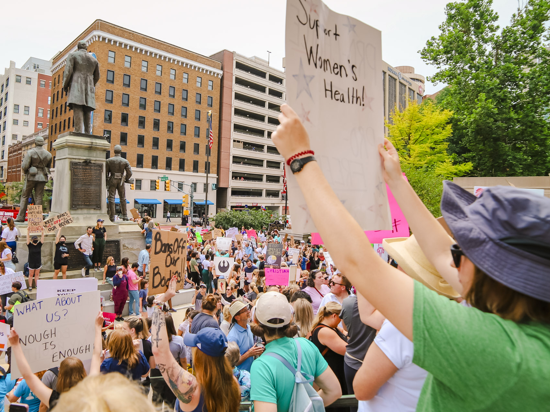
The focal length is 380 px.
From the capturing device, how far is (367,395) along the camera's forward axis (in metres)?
2.35

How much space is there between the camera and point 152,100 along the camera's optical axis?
43.8 meters

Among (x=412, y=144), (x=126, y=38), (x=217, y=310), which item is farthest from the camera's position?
(x=126, y=38)

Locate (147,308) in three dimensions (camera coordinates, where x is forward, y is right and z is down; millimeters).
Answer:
(6223, -2175, 1723)

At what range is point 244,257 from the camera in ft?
51.5

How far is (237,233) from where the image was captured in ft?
64.1

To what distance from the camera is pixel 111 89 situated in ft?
130

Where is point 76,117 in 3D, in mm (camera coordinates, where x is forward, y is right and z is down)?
(12537, -7080, -3145)

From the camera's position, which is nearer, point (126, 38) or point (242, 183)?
point (126, 38)

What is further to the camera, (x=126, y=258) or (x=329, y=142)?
(x=126, y=258)

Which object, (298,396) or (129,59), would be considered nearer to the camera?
(298,396)

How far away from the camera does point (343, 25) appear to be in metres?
1.95

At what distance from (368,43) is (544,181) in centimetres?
1608

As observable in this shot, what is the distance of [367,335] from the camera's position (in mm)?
3358

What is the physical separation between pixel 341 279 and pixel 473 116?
1796cm

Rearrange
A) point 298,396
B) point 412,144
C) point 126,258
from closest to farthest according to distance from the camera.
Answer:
point 298,396
point 126,258
point 412,144

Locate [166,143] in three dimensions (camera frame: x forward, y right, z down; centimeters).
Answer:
(4585, -1382, -794)

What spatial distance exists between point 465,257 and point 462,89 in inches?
934

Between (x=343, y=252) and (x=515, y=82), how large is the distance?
24083mm

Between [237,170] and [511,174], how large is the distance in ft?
120

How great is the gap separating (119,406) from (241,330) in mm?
3445

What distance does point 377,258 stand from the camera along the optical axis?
3.74ft

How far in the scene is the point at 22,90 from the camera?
68878 mm
